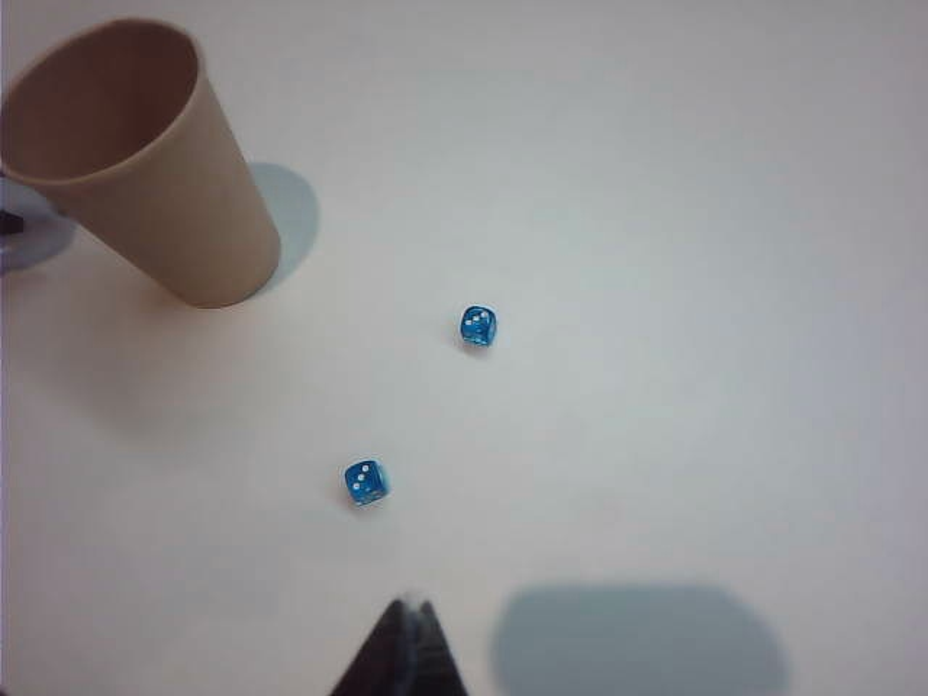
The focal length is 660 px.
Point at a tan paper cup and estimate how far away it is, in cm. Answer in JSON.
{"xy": [113, 126], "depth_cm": 25.9}
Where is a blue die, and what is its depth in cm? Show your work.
Pixel: (366, 477)
Edge pixels: (360, 463), (373, 500)
Apparent size = sqrt((373 - 360)**2 + (500 - 463)**2) = 39 px
Real size ~ 1.4 cm
Distance = focal length * real size / apparent size = 660 * 1.4 / 39 = 23.7 cm
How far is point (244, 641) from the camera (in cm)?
22.4
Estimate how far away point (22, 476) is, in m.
0.26
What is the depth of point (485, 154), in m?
0.31
